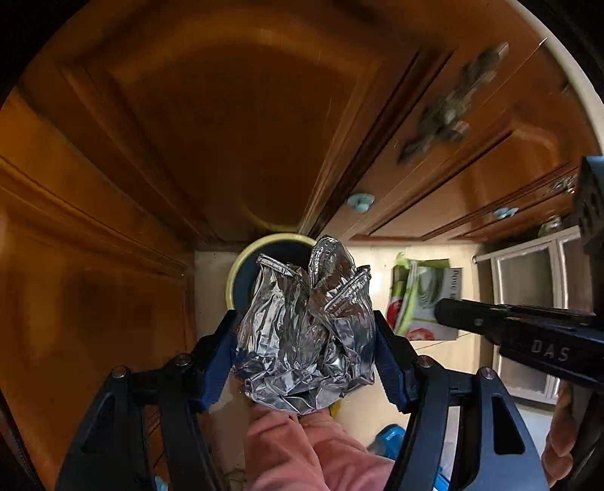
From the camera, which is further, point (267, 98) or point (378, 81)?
point (267, 98)

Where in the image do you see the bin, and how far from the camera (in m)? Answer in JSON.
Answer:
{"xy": [242, 275], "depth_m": 0.475}

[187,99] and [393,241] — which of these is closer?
[187,99]

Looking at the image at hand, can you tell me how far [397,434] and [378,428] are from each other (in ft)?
0.24

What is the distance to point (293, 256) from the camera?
558mm

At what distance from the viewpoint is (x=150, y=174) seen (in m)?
0.22

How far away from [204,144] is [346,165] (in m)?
0.15

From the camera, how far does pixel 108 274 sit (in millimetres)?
215

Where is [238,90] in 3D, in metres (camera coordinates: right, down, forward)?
(-0.044, -0.117, 0.129)

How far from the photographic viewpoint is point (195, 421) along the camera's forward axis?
0.05m

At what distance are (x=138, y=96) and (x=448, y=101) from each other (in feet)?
0.76

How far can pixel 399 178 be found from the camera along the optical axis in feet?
0.81

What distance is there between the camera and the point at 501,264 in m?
0.67

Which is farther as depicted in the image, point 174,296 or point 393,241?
point 393,241

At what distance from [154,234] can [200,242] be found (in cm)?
18.5

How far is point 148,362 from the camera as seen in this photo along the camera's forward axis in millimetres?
285

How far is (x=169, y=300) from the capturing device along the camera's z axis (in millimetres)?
412

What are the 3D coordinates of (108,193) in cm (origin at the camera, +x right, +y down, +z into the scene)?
(-23.8, -7.7, 20.5)
